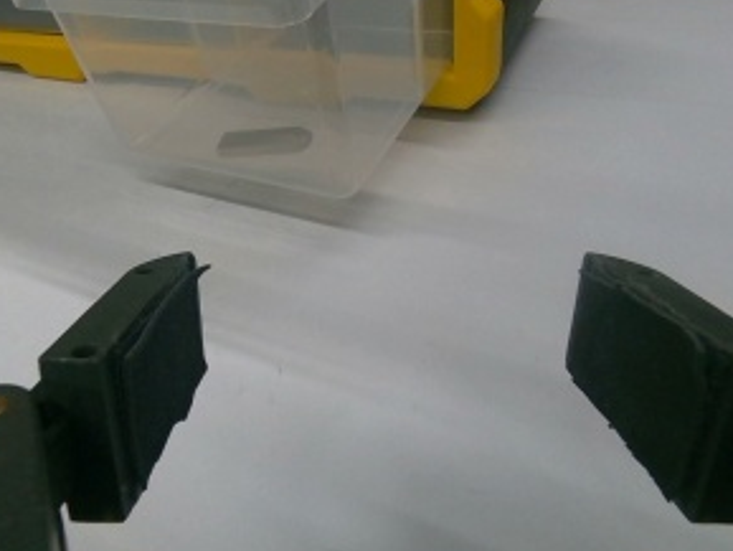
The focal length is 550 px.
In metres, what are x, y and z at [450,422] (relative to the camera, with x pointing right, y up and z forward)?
(0.023, -0.041, 0.153)

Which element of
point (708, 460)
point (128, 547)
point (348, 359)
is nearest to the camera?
point (708, 460)

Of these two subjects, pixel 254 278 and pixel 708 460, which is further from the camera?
pixel 254 278

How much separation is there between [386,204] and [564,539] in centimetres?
13.9

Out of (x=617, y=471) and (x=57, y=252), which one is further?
(x=57, y=252)

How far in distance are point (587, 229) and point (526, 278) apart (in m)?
0.04

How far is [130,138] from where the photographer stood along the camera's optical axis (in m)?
0.23

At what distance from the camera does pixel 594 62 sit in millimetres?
303

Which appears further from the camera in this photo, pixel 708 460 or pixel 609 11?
pixel 609 11

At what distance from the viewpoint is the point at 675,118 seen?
257mm

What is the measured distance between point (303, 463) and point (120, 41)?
0.15m

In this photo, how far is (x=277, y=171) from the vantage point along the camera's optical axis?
20.2cm

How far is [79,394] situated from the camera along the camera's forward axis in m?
0.07

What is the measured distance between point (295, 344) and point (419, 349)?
0.131 ft

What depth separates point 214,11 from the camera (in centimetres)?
14.7

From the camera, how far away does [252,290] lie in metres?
0.20

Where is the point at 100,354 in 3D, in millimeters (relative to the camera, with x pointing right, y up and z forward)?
(-33, -10, 66)

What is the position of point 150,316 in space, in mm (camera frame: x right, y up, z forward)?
(-31, -6, 79)

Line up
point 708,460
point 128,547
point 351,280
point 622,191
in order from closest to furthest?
point 708,460 < point 128,547 < point 351,280 < point 622,191

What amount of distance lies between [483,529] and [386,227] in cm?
11.8

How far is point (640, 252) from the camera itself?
0.641 feet

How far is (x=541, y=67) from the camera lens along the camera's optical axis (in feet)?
1.00

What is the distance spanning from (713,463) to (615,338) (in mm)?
22
